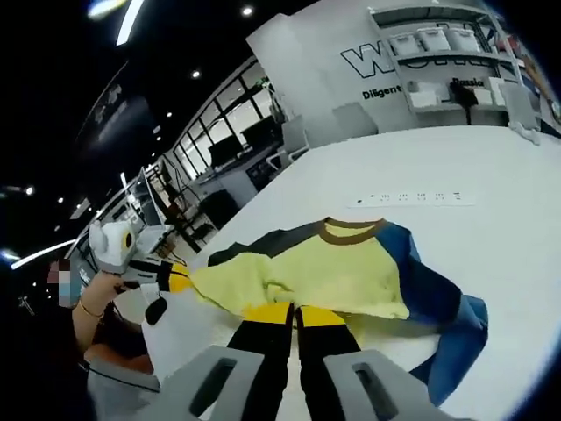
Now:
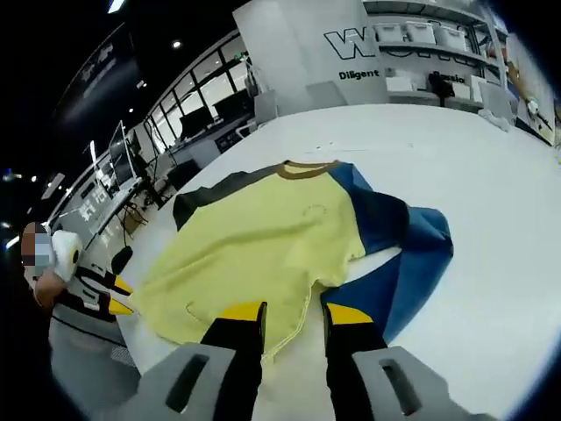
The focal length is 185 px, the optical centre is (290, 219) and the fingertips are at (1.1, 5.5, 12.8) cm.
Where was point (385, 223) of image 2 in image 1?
[435, 304]
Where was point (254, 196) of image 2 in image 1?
[296, 262]
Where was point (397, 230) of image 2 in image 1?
[446, 313]
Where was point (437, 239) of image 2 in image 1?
[476, 328]
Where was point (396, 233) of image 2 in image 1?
[444, 317]
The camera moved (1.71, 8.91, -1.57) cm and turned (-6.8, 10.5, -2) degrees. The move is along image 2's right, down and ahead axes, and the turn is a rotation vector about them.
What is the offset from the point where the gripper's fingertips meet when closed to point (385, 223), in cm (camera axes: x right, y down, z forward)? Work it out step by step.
In image 1: (435, 304)
Lens distortion: too large to triangulate
Estimated depth ~ 18.6 cm
Right of the camera ~ 10.5 cm
Down from the camera ~ 0.4 cm
Offset = (right, down, depth) - fingertips = (10.5, 0.4, 18.6) - (1.1, 5.5, 12.8) = (9.4, -5.1, 5.8) cm
If I closed now, would that point be between the fingertips? no
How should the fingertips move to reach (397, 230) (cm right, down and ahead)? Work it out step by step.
In image 1: (446, 313)
Lens distortion: too large to triangulate
Estimated depth ~ 17.4 cm
Right of the camera ~ 11.4 cm
Down from the camera ~ 1.2 cm
Offset = (right, down, depth) - fingertips = (11.4, 1.2, 17.4) - (1.1, 5.5, 12.8) = (10.3, -4.3, 4.6) cm
If I closed now, would that point be between the fingertips? no
